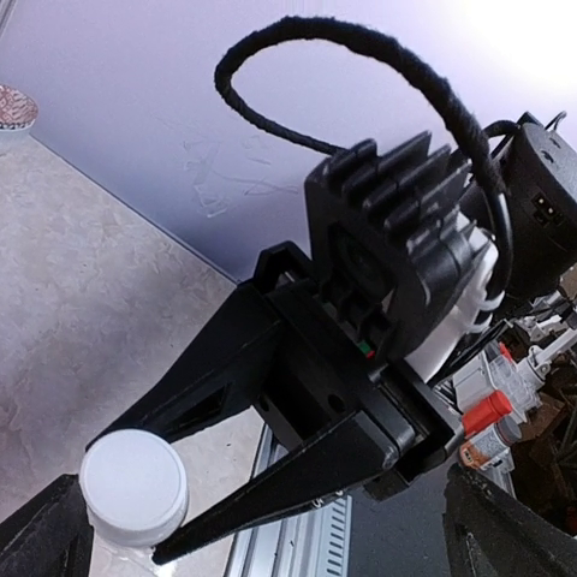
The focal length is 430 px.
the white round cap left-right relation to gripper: left
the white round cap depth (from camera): 9.6 centimeters
